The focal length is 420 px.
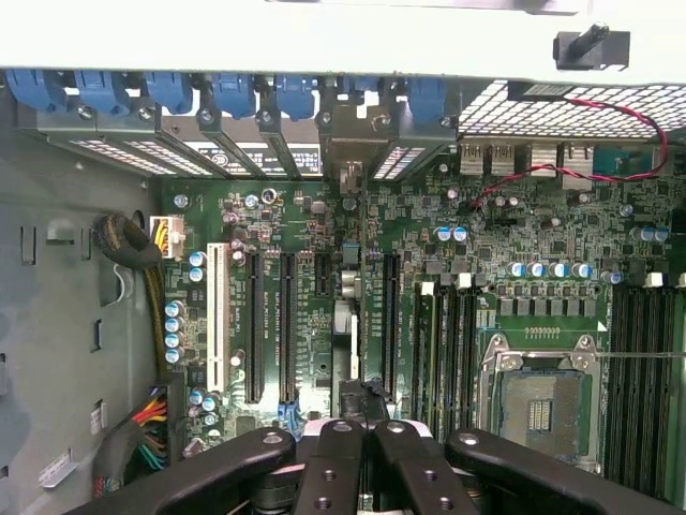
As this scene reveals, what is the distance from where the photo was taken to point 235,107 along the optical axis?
0.133m

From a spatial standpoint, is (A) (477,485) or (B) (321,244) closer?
(A) (477,485)

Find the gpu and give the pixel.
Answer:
(351, 322)

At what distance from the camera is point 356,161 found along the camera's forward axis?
0.615 ft

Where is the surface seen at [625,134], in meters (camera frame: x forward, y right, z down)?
(0.213, 0.144, -0.065)

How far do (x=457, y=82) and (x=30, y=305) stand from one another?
0.170 metres

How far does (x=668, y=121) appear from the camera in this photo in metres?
0.177

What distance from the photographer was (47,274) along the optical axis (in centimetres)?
16.1

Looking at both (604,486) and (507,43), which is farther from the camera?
(507,43)

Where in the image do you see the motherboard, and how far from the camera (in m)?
(516, 237), 0.257 m

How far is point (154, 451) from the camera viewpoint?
0.732 ft

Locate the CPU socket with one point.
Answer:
(542, 398)

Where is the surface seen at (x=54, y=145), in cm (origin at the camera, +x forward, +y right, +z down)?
(15.7, -10.8, -4.4)

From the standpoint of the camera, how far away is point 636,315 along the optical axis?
25.9cm

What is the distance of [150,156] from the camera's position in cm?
18.4

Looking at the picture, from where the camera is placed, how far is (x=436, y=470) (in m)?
0.086

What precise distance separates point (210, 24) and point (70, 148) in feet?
0.322

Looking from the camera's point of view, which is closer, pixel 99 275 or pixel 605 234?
pixel 99 275

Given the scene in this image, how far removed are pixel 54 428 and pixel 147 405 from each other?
0.057m

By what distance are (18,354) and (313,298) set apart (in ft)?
0.478
